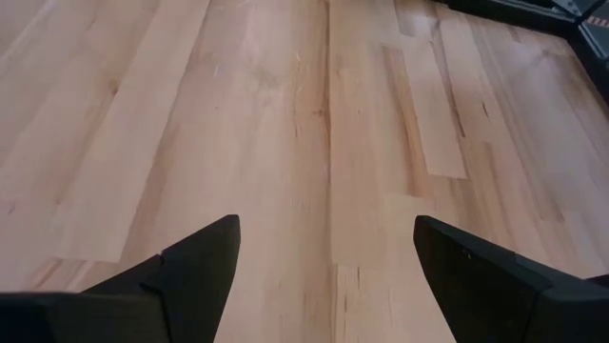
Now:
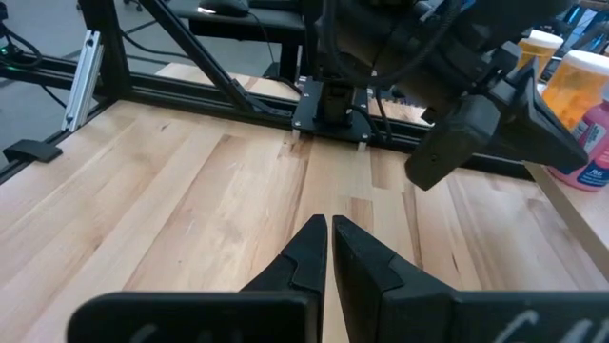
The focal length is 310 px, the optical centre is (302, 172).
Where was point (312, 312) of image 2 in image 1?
on the gripper
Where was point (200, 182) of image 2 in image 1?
[212, 21]
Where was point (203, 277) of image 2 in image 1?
[247, 122]
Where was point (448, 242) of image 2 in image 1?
[478, 90]
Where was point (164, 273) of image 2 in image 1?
[203, 119]
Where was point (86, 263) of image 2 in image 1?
[109, 109]
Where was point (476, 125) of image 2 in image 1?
moved
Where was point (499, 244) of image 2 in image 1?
[521, 93]
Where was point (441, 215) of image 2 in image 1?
[469, 65]
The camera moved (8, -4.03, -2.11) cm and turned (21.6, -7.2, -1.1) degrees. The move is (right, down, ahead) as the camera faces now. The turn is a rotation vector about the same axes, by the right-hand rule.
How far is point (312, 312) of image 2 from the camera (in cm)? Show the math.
In image 1: it moves with the camera, so can't triangulate
Estimated depth ≈ 3.5 cm
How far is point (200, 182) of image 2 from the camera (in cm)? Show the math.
In image 1: (212, 21)
Lens distortion: small
With the camera's turn undone = (212, 21) rotated by (-21.6, 7.2, 1.1) degrees = (261, 149)
Parallax in x = 261 - 200 = 61 px
Pixels from centre = 261 - 302 = -41 px
Depth = (focal length · move right - pixels from centre · move ahead) / parallax = (310 · 8 - (-41) · (-2.11)) / 61 = (2480 - 86.51) / 61 = 2393.49 / 61 = 39.2 cm
